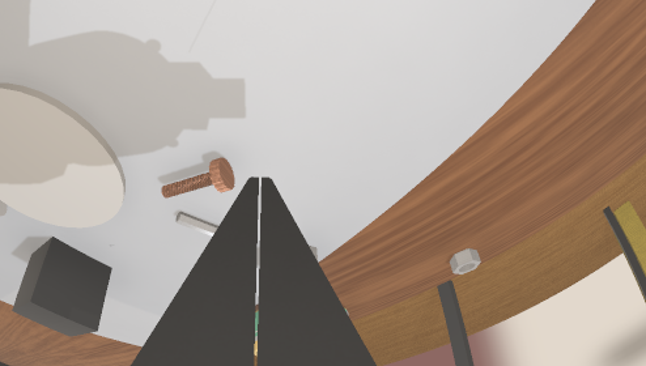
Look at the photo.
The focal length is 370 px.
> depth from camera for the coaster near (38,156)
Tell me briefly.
The coaster near (38,156) appears at a camera distance of 13 cm.
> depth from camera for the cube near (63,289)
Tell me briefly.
The cube near (63,289) appears at a camera distance of 18 cm.
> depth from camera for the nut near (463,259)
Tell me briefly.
The nut near (463,259) appears at a camera distance of 25 cm.
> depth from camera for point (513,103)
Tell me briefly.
Point (513,103) appears at a camera distance of 15 cm.
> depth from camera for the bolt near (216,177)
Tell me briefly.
The bolt near (216,177) appears at a camera distance of 14 cm.
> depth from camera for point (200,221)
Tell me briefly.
Point (200,221) appears at a camera distance of 18 cm.
